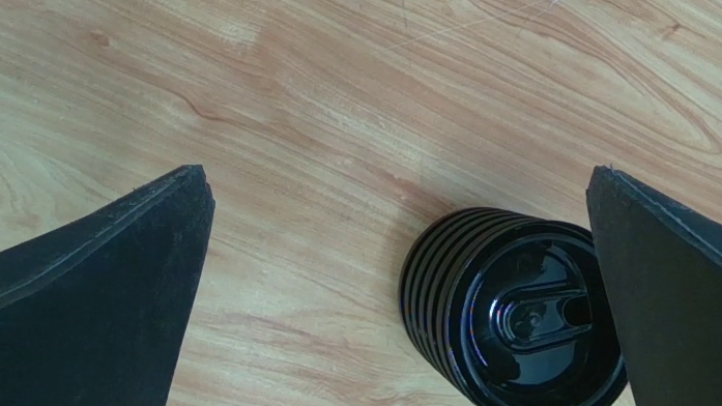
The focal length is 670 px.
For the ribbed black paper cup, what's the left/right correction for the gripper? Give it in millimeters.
right by 44
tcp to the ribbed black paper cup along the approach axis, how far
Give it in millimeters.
42
